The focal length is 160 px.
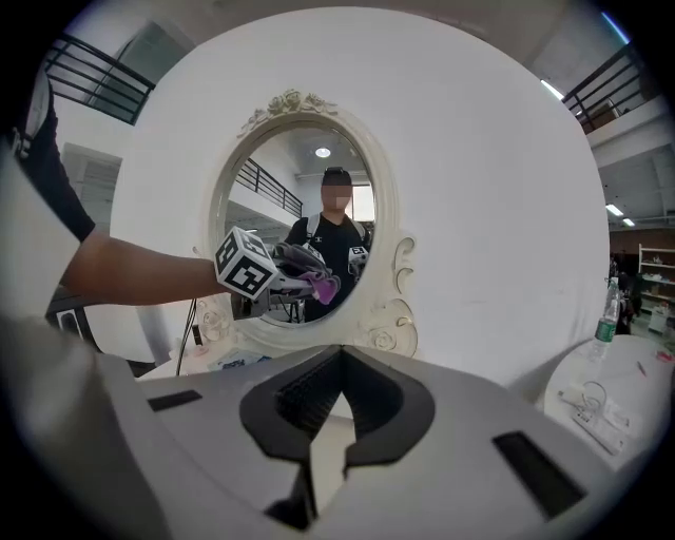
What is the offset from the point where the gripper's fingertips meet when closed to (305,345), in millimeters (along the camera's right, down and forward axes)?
(-78, 131, 251)

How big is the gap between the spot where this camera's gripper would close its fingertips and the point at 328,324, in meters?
0.26

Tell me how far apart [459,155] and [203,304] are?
817 mm

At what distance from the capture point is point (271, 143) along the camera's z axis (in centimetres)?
36.8

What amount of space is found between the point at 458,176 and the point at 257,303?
0.49 meters

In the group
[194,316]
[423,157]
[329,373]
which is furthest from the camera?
[194,316]

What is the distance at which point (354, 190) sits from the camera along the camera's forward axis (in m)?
0.35

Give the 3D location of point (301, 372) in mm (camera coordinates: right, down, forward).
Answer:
(-19, 51, 69)

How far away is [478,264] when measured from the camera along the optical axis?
29.8 cm

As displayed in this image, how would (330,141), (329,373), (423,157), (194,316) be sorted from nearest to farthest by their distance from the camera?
(329,373), (423,157), (330,141), (194,316)

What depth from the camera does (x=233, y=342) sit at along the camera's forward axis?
0.40m

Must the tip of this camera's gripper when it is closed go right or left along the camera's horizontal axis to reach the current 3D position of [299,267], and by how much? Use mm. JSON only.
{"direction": "left", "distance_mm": 83}

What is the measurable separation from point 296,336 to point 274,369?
32.9 cm

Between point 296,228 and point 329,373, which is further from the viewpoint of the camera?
point 296,228

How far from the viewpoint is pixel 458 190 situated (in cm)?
28.9

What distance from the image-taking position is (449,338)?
319 millimetres

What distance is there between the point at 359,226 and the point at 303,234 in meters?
0.14

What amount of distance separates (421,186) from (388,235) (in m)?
0.13

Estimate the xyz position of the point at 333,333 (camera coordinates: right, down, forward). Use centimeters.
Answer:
(-1.6, 15.0, 35.2)

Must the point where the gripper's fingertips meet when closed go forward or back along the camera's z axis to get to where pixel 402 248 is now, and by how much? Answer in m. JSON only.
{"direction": "forward", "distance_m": 0.206}

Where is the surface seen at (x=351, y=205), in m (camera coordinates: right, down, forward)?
(0.025, -0.148, 0.353)

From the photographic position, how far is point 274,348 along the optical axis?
1.208 ft

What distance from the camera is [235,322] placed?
1.249 feet

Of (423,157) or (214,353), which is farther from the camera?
(214,353)

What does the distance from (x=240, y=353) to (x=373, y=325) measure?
381mm

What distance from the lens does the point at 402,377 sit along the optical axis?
6.3cm

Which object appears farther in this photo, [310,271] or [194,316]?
[194,316]
